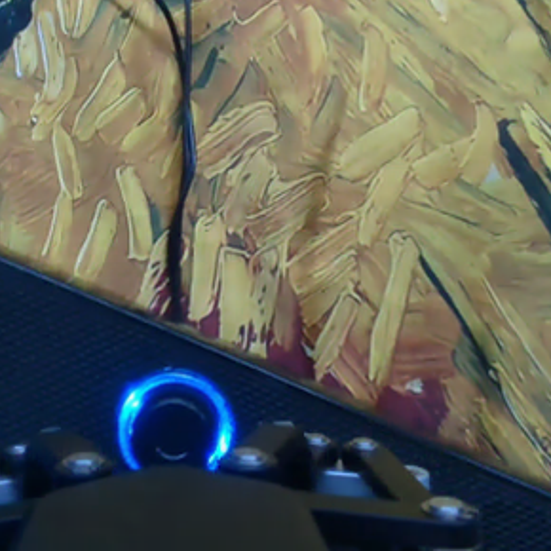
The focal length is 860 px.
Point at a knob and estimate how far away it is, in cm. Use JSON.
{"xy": [177, 420], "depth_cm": 26.1}
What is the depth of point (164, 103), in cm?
32.9
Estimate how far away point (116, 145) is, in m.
0.326
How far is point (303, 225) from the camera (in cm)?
32.7
